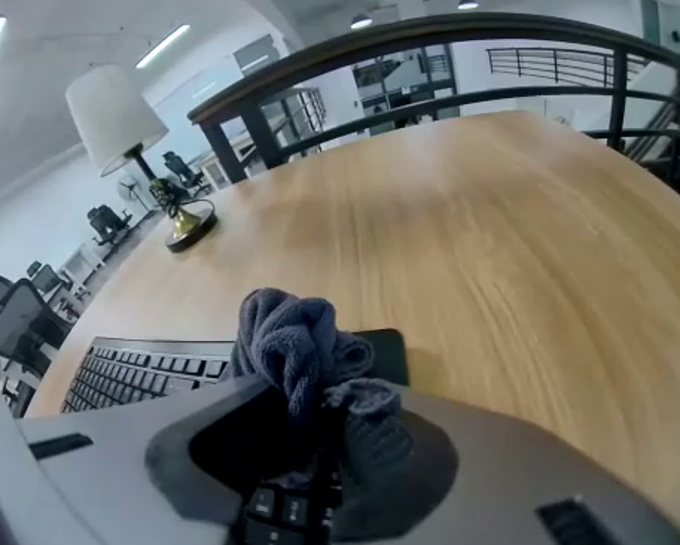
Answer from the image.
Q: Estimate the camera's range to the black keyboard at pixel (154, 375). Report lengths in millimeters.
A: 152mm.
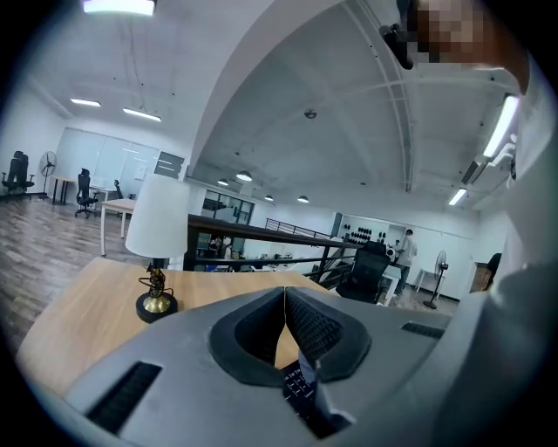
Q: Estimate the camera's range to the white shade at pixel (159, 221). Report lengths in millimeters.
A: 211mm.
